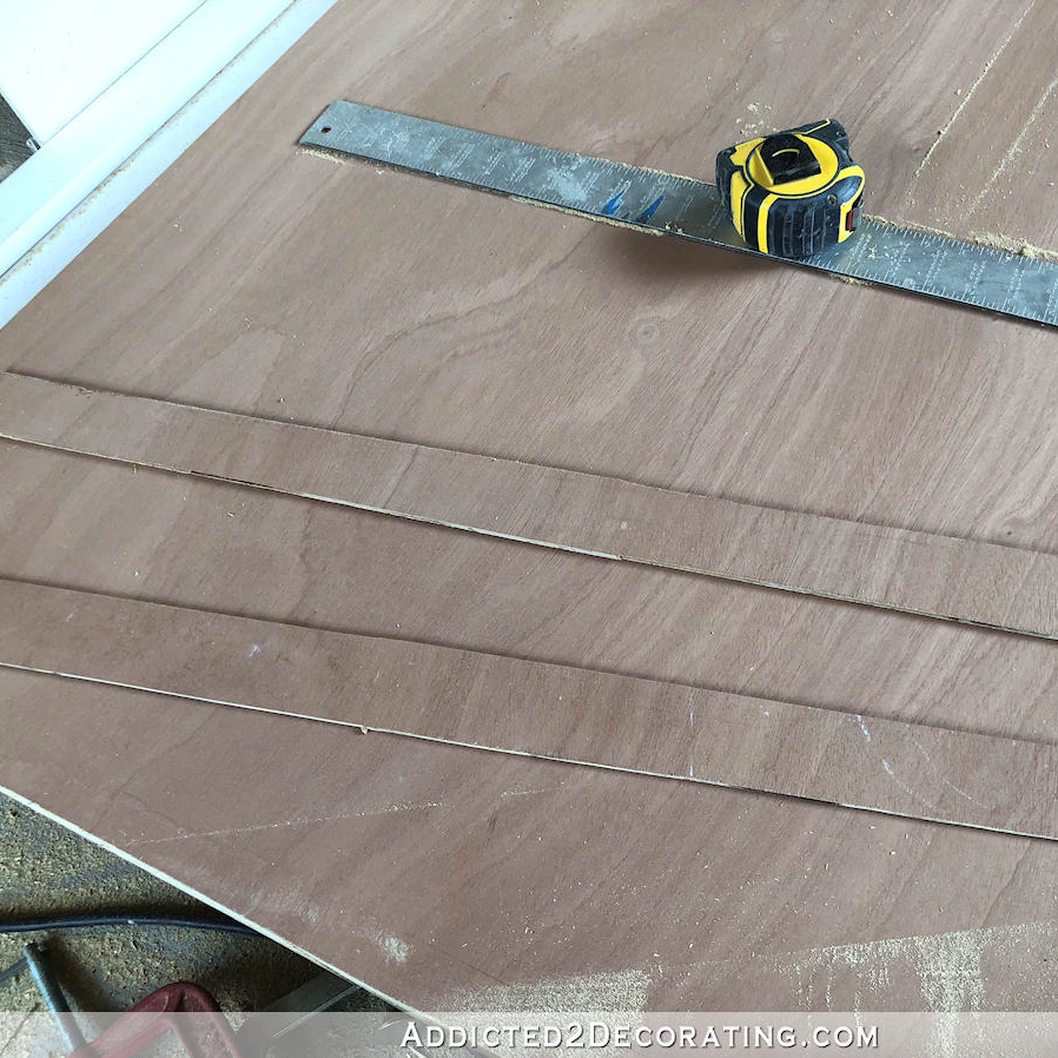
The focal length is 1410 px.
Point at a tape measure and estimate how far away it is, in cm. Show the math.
Position in the image: (793, 190)
Opposite edges: (722, 199), (864, 178)
Span in the image = √((864 - 722)² + (199 - 178)²) = 144 px
Actual span ≈ 7.0 cm
Distance = focal length · actual span / span in the image = 1410 · 7.0 / 144 = 68.5 cm
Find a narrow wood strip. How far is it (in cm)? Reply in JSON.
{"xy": [694, 531], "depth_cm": 63.2}
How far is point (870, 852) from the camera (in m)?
0.565
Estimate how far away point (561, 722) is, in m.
0.592
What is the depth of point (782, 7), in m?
0.846
